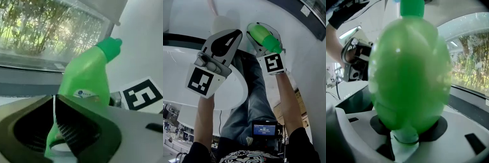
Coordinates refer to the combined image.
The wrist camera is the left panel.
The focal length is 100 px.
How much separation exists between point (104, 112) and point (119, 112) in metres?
0.01

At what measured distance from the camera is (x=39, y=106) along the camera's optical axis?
8.8cm

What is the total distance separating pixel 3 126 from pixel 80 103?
6.3cm

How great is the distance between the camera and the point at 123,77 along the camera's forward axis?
0.48 meters

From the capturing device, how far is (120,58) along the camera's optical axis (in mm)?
474

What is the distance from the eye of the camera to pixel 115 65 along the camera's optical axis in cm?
49.2

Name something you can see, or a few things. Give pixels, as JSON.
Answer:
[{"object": "side profile", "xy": [86, 76]}, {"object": "black-and-white marker cube", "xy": [145, 96]}]

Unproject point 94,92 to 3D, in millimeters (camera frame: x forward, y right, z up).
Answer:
(139, 16, -14)

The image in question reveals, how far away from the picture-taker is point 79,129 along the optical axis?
0.286 feet

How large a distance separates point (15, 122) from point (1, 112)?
0.73 inches

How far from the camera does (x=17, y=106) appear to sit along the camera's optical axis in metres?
0.08

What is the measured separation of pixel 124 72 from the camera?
47.3cm

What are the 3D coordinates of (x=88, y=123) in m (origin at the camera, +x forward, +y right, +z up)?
(0.077, 0.006, -0.030)

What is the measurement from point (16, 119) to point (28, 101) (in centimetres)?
2.9

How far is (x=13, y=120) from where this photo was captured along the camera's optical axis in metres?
0.06
